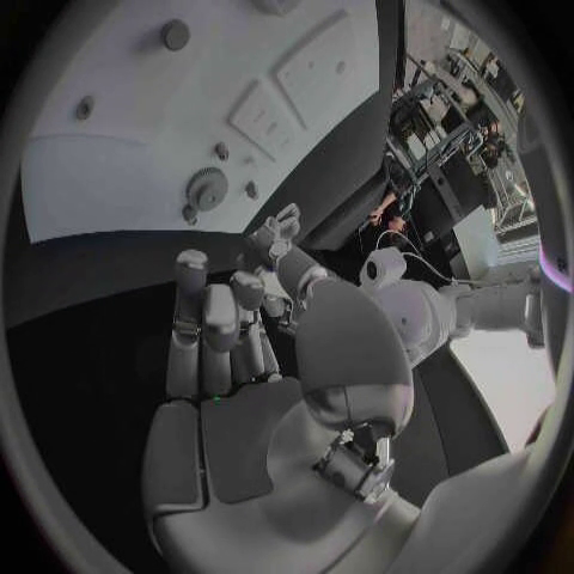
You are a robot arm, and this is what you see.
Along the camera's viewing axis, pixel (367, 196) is 853 millimeters out.
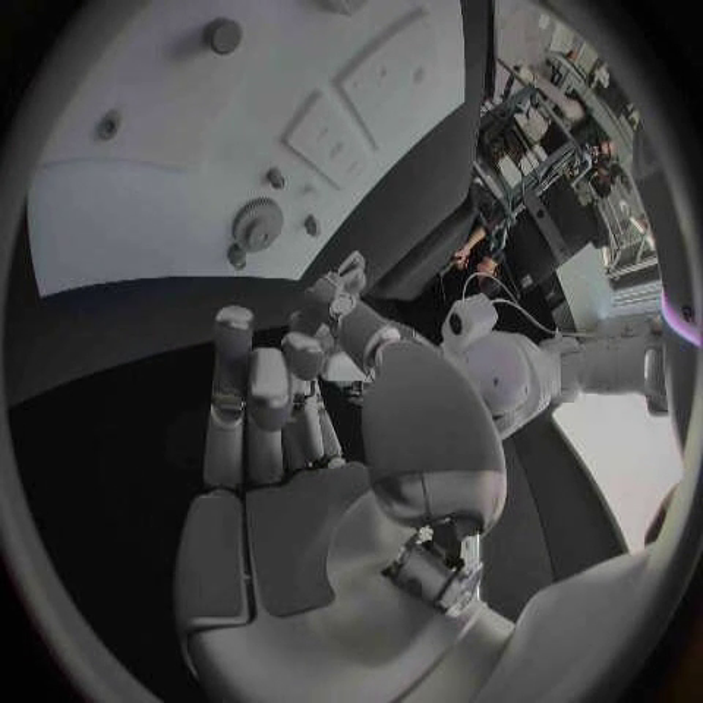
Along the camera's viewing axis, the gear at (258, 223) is 184 millimeters out.
